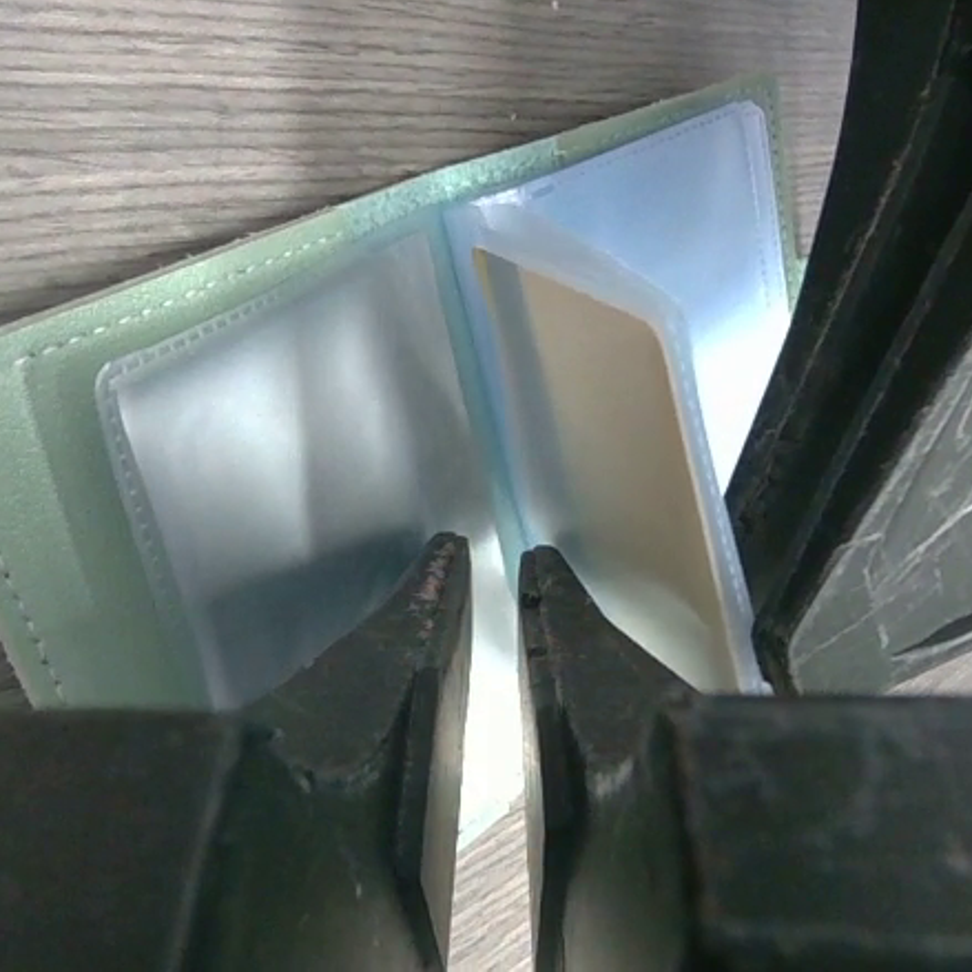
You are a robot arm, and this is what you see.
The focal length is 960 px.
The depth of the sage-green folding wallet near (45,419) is 10.8 cm.
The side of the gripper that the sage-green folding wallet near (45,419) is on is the left.
